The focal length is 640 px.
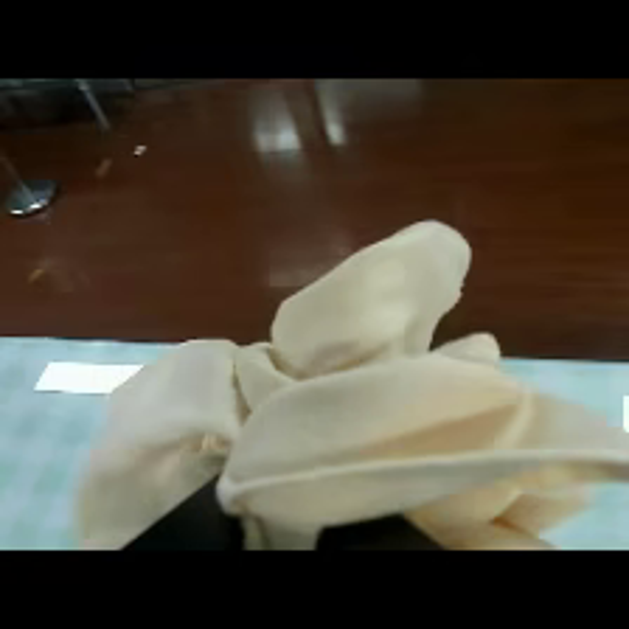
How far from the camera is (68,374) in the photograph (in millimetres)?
922

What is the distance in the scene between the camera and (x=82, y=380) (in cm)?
90.7

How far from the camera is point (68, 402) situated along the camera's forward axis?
2.906 feet

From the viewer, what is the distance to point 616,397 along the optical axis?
0.707 m

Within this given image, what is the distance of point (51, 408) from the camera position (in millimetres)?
889

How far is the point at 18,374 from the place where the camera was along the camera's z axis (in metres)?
0.949

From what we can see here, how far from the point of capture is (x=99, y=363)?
0.920 metres

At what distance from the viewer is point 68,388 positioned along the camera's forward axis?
904 mm
